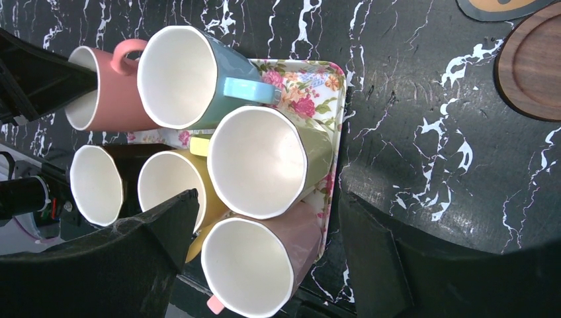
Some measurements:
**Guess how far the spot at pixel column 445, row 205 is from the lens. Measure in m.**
0.264 m.

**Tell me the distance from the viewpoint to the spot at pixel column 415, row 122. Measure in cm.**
26.7 cm.

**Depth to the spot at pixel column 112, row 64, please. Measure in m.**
0.277 m.

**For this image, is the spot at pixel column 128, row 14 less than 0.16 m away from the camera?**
No.

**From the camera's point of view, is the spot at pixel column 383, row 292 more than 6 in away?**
No.

